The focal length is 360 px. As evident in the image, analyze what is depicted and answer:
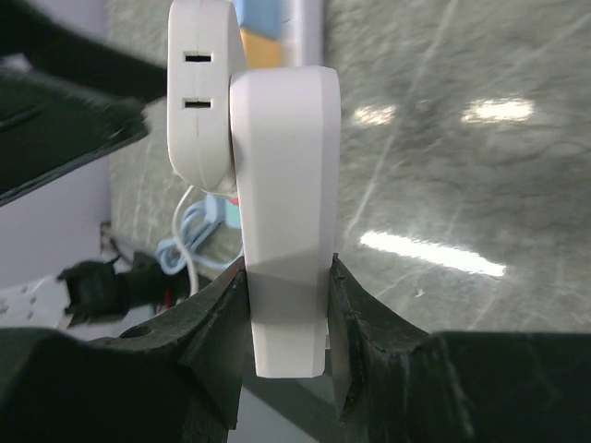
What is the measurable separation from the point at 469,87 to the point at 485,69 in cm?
1.4

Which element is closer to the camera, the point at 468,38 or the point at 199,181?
the point at 199,181

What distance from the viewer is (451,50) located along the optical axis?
257 millimetres

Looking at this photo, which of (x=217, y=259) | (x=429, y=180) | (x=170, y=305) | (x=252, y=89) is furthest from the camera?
(x=170, y=305)

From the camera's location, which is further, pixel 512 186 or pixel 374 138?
pixel 374 138

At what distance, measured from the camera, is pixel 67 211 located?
2.449 feet

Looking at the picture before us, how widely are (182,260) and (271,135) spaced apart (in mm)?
460

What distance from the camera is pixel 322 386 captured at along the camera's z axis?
1.222 ft

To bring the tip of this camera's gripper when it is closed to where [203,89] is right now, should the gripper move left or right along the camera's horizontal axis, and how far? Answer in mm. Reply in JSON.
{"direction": "left", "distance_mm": 21}

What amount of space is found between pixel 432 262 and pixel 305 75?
0.22 meters

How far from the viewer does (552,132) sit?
22.1 centimetres

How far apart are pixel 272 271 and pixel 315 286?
0.02m

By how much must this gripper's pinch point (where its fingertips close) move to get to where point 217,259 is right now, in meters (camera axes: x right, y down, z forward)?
(-0.109, 0.036, 0.339)

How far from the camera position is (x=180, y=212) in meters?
0.55

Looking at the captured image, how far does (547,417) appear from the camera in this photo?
0.03 meters

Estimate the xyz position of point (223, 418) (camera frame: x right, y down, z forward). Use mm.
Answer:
(-21, 53, 96)

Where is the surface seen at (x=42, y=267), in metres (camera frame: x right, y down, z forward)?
(-0.531, 0.097, 0.732)

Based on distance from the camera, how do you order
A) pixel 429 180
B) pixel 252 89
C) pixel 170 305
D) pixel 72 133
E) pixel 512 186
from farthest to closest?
pixel 170 305, pixel 429 180, pixel 512 186, pixel 72 133, pixel 252 89

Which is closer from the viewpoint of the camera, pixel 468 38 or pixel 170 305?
pixel 468 38

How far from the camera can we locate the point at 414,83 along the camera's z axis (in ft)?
0.92

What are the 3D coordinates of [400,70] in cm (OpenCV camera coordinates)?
(7.7, -11.8, 28.6)

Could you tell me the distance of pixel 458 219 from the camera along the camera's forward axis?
0.869ft

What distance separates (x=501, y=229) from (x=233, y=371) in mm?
212

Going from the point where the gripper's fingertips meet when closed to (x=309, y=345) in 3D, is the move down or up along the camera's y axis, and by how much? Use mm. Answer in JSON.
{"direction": "down", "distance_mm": 32}

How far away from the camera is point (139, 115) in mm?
139

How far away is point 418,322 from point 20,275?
0.77m

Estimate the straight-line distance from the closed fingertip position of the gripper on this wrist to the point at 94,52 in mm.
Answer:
170
